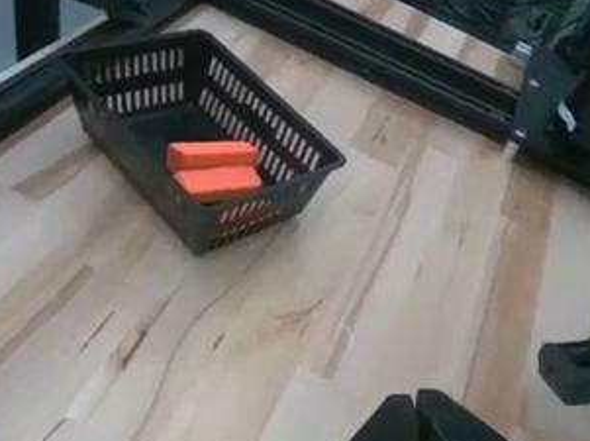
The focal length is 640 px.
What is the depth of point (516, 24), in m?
2.617
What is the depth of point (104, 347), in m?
0.327
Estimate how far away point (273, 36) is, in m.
0.577
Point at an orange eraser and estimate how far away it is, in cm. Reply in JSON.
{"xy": [193, 155], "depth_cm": 40.4}
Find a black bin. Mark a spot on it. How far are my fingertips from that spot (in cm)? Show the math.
Where the fingertips would meet: at (420, 423), depth ≈ 11.0 cm
Black bin: at (163, 89), depth ≈ 44.8 cm
Forward = object depth - fingertip depth = 44.8 - 11.0 = 33.8 cm
Right of the fingertips ≈ -15.0 cm
Down from the fingertips ≈ -17.7 cm
Distance = √(forward² + right² + down²) = √(33.8² + (-15.0)² + (-17.7)²) = 41.0 cm
